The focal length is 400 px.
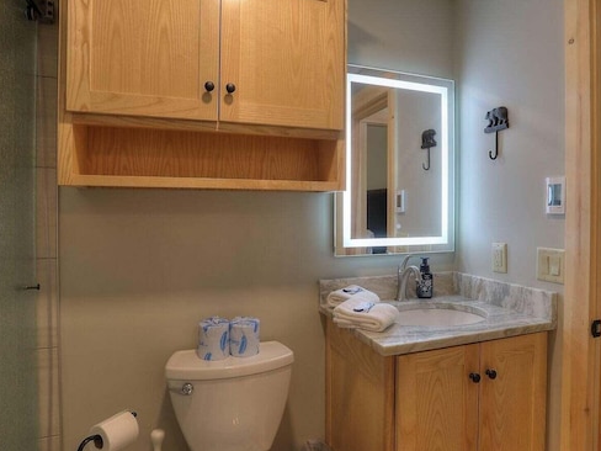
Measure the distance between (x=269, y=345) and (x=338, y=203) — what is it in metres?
0.63

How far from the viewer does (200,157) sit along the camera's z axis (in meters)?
1.50

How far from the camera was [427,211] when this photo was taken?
6.09ft

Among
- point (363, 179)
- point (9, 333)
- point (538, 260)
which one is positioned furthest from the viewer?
point (363, 179)

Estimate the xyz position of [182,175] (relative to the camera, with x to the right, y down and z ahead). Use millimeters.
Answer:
(-425, -184, 1486)

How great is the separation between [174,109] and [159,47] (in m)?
0.19

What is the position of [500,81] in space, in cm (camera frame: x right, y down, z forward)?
(84, -60, 158)

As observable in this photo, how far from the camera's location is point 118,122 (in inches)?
48.5

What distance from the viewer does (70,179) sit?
1.20 metres

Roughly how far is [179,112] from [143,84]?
0.13 meters

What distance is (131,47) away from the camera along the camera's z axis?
47.4 inches

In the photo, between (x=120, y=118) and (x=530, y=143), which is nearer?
(x=120, y=118)

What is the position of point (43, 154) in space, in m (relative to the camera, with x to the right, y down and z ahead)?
(-0.86, -0.24, 1.40)

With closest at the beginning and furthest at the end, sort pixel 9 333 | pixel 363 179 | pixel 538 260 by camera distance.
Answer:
pixel 9 333 → pixel 538 260 → pixel 363 179

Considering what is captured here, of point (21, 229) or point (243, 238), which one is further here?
point (243, 238)

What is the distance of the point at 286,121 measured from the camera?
1.34 meters

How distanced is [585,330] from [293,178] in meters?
1.16

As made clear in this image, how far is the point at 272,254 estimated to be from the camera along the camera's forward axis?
1.62 meters

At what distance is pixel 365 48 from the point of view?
1707 millimetres

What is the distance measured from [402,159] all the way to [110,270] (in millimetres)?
1283

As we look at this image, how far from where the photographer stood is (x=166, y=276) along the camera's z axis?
153 centimetres

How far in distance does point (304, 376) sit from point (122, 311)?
0.76m
